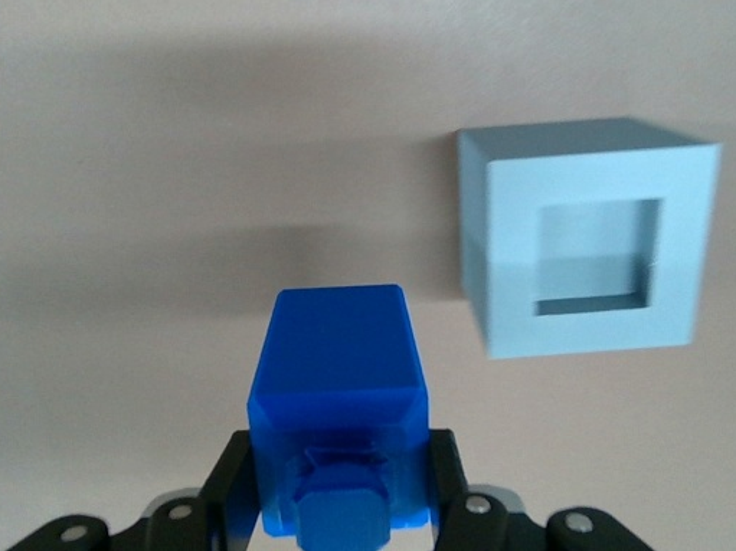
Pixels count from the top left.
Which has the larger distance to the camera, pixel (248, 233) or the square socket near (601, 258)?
pixel (248, 233)
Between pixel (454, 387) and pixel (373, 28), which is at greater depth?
pixel (454, 387)
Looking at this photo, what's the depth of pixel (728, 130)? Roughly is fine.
29 cm
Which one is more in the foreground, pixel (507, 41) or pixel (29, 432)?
pixel (507, 41)
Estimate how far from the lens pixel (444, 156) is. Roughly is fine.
29 cm
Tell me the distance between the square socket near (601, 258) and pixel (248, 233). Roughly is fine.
18 cm
